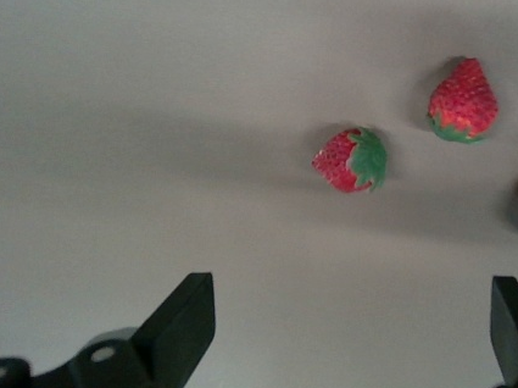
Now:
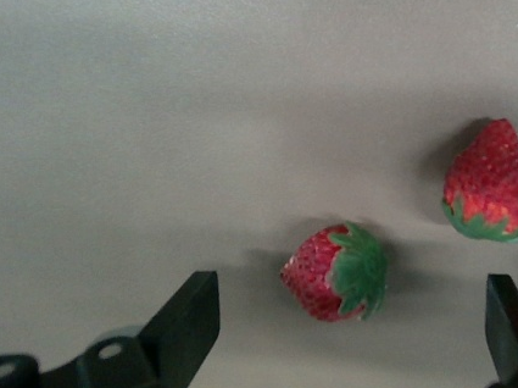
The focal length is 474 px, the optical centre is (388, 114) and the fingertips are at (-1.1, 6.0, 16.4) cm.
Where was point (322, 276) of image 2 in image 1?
[343, 162]
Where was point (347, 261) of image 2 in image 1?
[361, 153]
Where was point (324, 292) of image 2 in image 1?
[345, 172]
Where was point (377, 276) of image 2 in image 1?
[380, 163]
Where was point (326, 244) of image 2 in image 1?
[346, 141]
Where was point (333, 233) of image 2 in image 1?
[350, 134]
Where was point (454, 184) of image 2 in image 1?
[435, 104]
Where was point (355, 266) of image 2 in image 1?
[366, 157]
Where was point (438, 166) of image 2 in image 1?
[424, 89]
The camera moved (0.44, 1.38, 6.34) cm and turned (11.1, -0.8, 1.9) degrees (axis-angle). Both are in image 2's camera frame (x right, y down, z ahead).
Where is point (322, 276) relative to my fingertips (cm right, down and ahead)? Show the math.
Same point in image 1: (343, 162)
Lens distortion: small
Corrected for the turn = (343, 162) rotated by (-11.1, 0.8, -1.9) degrees = (351, 259)
Disparity in x = 351 - 322 = 29 px
Pixels from centre = 351 - 388 = -37 px
Depth = (focal length * move right - pixels from centre * move ahead) / disparity = (474 * 0.44 - (-37) * 6.34) / 29 = (208.56 - (-234.58)) / 29 = 443.14 / 29 = 15.3 cm
Right of the camera = (x - centre x) * depth / focal length = (322 - 388) * 15.3 / 474 = -2.1 cm
Down from the camera = (y - centre y) * depth / focal length = (276 - 114) * 15.3 / 474 = 5.2 cm
Offset = (right, down, depth) - fingertips = (-2.1, 5.2, 15.3) - (-1.1, 6.0, 16.4) = (-1.0, -0.8, -1.1) cm
Between the fingers? yes
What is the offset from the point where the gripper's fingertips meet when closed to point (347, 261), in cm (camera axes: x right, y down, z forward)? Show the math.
Same point in image 1: (361, 153)
Lens distortion: small
Corrected for the turn = (361, 153) rotated by (-11.1, 0.8, -1.9) degrees = (370, 249)
Disparity in x = 370 - 347 = 23 px
Pixels from centre = 370 - 388 = -18 px
Depth = (focal length * move right - pixels from centre * move ahead) / disparity = (474 * 0.44 - (-18) * 6.34) / 23 = (208.56 - (-114.12)) / 23 = 322.68 / 23 = 14.0 cm
Right of the camera = (x - centre x) * depth / focal length = (347 - 388) * 14.0 / 474 = -1.2 cm
Down from the camera = (y - centre y) * depth / focal length = (261 - 114) * 14.0 / 474 = 4.3 cm
Offset = (right, down, depth) - fingertips = (-1.2, 4.3, 14.0) - (-1.1, 6.0, 16.4) = (-0.1, -1.7, -2.4) cm
Between the fingers? no
